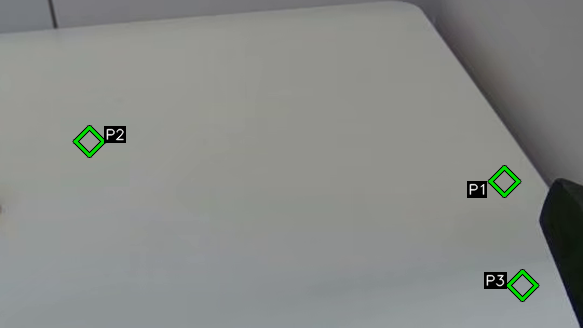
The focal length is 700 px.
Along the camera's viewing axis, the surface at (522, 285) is 38.6 cm out.
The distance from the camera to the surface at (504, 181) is 46.8 cm.
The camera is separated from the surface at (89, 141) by 51.3 cm.
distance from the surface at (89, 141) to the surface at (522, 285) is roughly 31.3 cm
